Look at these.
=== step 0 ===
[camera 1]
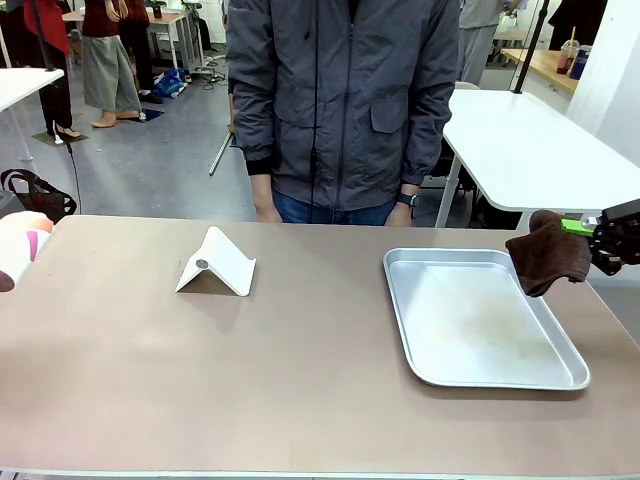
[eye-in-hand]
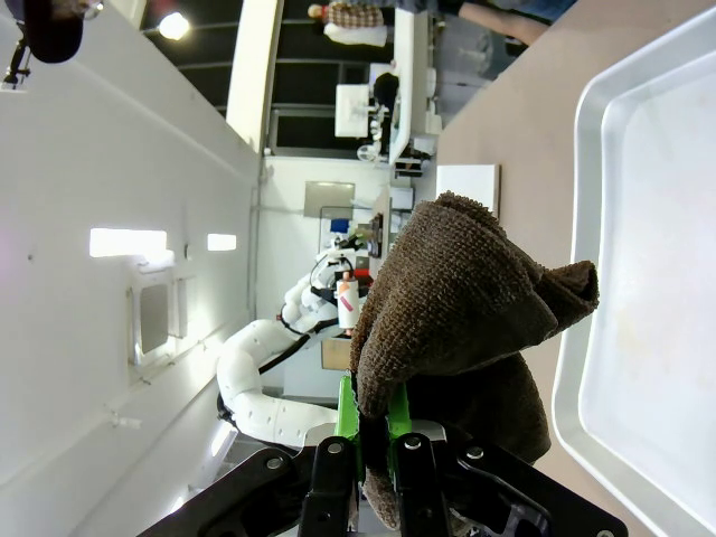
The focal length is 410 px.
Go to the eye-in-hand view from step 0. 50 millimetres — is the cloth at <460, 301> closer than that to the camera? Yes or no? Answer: no
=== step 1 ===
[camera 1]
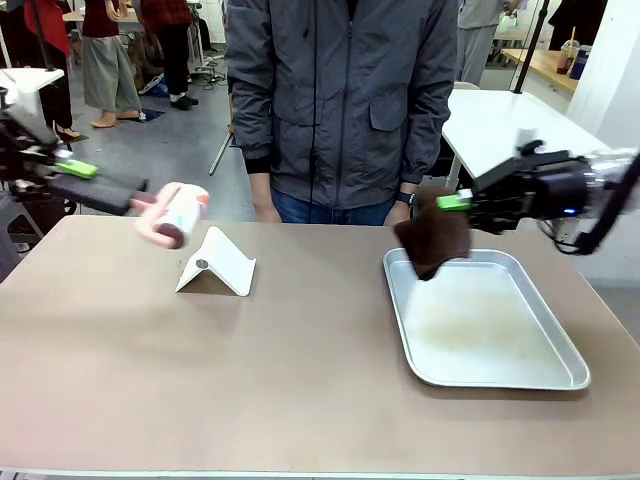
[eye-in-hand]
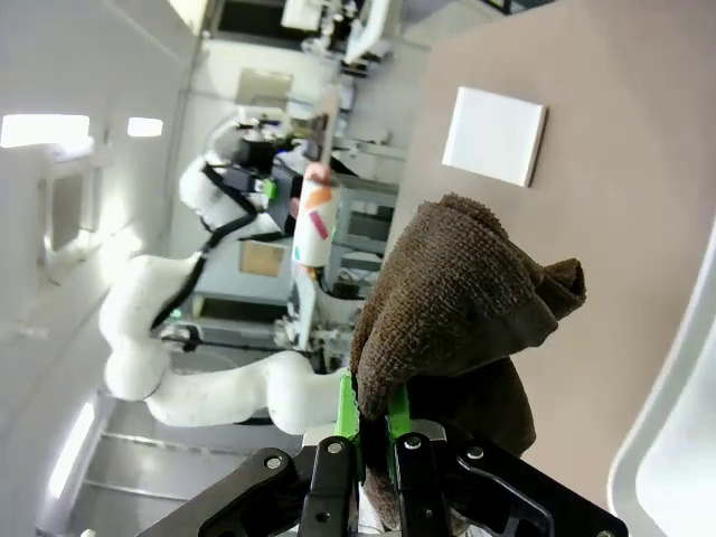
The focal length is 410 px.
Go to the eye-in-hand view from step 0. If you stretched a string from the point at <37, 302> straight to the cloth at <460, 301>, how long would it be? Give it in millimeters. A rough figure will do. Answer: The distance from the point at <37, 302> to the cloth at <460, 301> is 2152 millimetres.
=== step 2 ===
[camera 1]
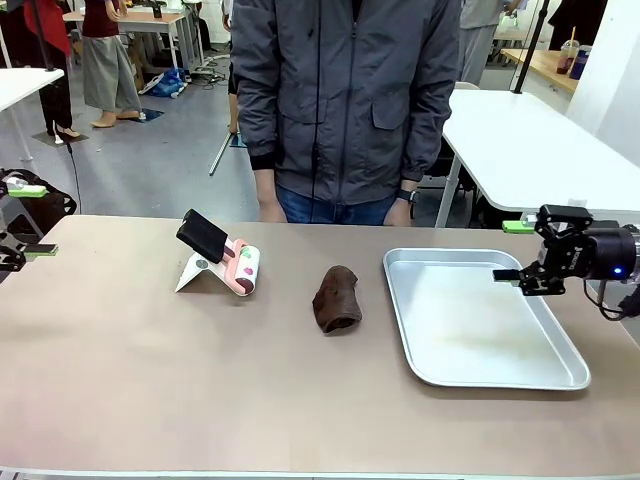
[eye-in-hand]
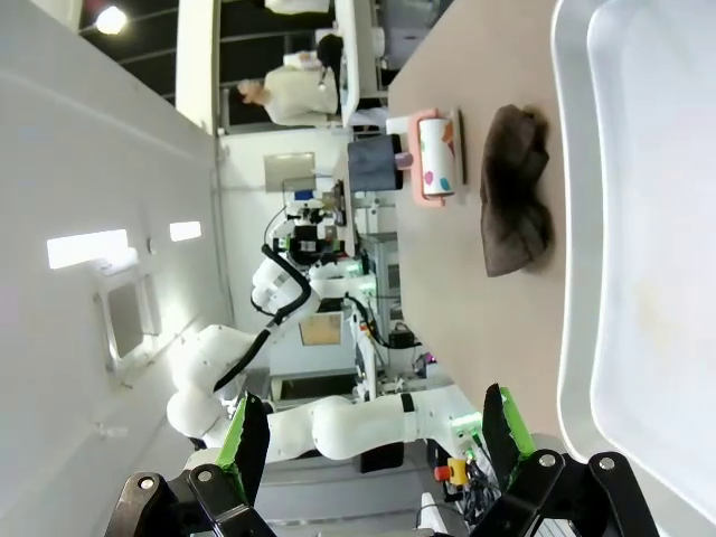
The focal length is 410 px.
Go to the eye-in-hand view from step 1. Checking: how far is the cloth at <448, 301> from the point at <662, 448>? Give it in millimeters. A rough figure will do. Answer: A straight line from the cloth at <448, 301> to the point at <662, 448> would be 282 millimetres long.
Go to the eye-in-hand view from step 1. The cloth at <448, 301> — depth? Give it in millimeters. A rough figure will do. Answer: The distance between the lens and the cloth at <448, 301> is 113 millimetres.
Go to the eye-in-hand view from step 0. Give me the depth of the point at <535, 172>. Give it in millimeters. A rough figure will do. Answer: Seen from the camera, the point at <535, 172> lies at a depth of 505 millimetres.
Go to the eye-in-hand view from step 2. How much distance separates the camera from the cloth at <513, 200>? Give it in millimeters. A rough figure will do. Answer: Along the camera's viewing axis, the cloth at <513, 200> is 366 millimetres out.
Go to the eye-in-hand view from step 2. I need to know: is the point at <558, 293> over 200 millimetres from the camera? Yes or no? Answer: yes
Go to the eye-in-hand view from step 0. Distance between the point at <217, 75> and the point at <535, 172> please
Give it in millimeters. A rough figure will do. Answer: A straight line from the point at <217, 75> to the point at <535, 172> would be 5448 millimetres long.
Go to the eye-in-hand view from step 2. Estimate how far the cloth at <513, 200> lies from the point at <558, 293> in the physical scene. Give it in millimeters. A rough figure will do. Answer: The straight-line distance between the point at <558, 293> and the cloth at <513, 200> is 97 millimetres.
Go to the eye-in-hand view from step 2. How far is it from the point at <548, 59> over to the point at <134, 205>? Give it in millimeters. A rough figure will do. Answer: The vector from the point at <548, 59> to the point at <134, 205> has a length of 3307 millimetres.
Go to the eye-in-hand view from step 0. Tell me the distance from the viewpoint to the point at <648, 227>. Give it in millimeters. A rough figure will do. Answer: The camera depth at the point at <648, 227> is 279 millimetres.
